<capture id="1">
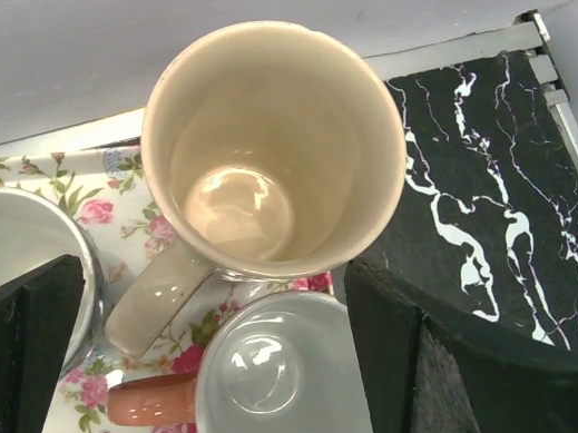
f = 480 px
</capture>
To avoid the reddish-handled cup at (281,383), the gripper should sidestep left.
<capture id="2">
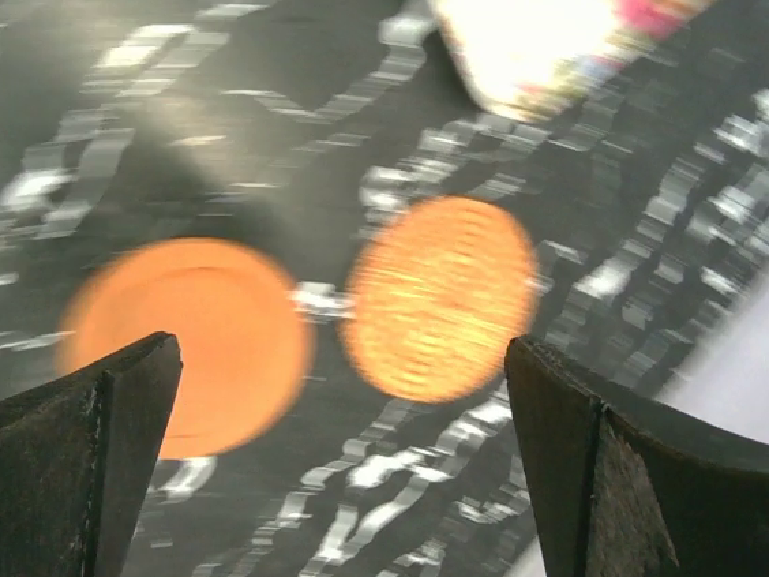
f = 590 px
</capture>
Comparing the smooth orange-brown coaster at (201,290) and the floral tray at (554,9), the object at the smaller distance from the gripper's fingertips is the smooth orange-brown coaster.
